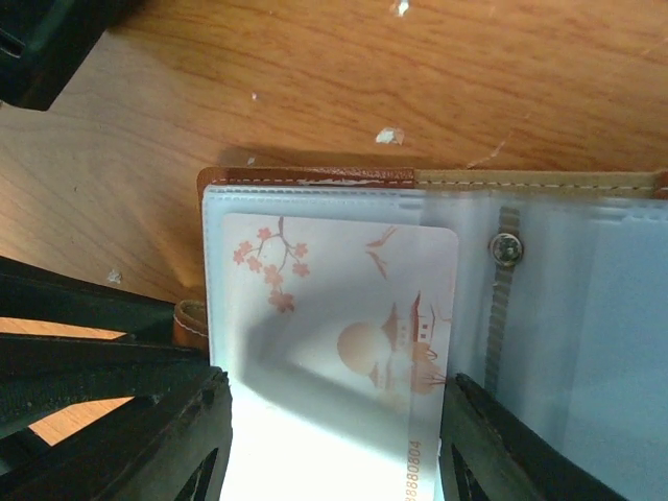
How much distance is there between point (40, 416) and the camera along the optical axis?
0.264 ft

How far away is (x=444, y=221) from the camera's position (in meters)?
0.08

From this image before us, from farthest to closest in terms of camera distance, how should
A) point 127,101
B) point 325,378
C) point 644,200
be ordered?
point 127,101
point 325,378
point 644,200

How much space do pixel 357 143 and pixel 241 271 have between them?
0.135 feet

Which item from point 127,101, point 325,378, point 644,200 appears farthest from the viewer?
point 127,101

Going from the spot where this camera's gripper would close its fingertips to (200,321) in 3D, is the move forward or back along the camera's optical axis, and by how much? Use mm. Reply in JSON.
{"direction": "forward", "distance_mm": 24}

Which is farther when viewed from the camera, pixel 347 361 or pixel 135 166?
pixel 135 166

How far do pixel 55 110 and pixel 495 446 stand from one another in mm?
163

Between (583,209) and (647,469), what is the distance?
0.06 m

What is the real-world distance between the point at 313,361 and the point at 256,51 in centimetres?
7.9

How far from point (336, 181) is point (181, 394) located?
5.3 cm

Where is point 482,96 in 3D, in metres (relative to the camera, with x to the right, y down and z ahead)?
(0.031, -0.032, 0.085)

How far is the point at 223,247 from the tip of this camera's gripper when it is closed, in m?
0.04

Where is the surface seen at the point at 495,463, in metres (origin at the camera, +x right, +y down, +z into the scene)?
(0.025, 0.034, 0.063)

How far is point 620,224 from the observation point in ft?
0.25

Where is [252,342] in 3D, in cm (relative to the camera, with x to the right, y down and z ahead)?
(-2.0, 2.3, 10.0)

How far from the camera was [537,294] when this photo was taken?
8.3cm

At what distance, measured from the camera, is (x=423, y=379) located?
0.292 feet

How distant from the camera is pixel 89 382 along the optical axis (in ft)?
0.28

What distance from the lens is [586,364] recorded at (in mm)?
82

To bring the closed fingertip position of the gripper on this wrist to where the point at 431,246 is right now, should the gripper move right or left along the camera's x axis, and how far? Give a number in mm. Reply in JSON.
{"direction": "right", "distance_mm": 18}

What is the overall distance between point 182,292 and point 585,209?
11.2 cm

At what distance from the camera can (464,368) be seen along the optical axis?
0.09 metres

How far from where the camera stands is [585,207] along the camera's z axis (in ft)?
0.26

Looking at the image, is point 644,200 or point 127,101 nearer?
point 644,200

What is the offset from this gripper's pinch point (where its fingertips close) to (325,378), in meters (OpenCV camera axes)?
(-0.003, -0.002, 0.000)
